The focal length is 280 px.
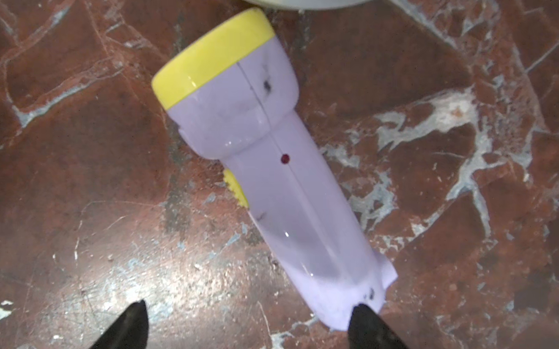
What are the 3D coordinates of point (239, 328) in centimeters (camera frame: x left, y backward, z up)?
(2.3, -15.4, -7.5)

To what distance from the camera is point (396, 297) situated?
0.554ft

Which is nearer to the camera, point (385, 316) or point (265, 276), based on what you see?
point (265, 276)

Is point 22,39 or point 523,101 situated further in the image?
point 523,101

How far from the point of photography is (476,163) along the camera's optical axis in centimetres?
15.8

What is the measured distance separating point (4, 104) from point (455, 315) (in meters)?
0.247

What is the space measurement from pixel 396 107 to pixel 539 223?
105mm

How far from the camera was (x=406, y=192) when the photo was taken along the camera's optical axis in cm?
15.4

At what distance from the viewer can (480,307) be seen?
0.596 feet

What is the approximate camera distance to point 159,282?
139 mm

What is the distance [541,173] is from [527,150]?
1.6 centimetres

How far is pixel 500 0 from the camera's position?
14.0 cm

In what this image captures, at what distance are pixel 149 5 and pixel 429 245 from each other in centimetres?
17.5

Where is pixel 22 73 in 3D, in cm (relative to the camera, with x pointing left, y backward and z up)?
(10.8, -10.4, 3.9)

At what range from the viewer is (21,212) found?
11.8 centimetres

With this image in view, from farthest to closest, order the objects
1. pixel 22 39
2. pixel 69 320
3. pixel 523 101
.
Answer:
pixel 523 101 → pixel 69 320 → pixel 22 39

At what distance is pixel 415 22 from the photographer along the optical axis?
0.134 metres

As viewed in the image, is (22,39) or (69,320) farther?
(69,320)

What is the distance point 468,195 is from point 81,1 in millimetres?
201

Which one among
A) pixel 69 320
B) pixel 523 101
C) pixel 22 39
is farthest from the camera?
pixel 523 101

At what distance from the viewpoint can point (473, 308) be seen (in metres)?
0.181

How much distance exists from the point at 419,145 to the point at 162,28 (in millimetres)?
131

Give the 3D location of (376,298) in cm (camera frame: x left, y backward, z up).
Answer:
(-4.0, -13.1, -4.8)
